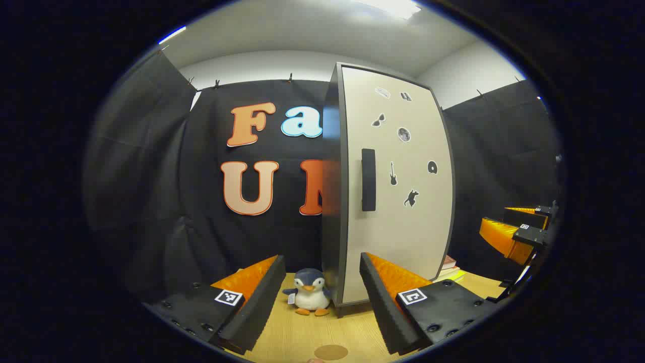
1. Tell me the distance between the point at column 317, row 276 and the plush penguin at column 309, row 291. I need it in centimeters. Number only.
7.5
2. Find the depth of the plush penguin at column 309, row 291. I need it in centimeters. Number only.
40.8
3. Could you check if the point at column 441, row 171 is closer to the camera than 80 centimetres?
yes
